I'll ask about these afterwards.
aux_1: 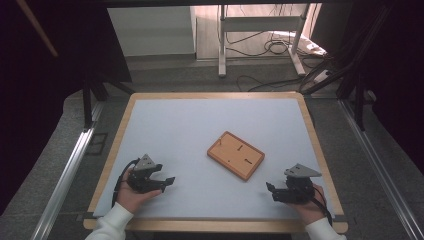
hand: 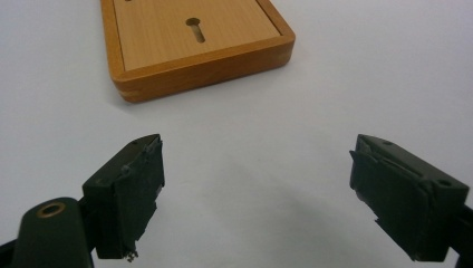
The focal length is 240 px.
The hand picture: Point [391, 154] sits 2.9 inches from the camera.
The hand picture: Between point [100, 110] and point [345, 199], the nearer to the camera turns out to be point [345, 199].
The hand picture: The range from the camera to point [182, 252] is 4.5 inches.
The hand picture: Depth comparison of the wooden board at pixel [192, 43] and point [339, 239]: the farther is the wooden board at pixel [192, 43].
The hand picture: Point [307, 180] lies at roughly 5.3 inches from the camera.
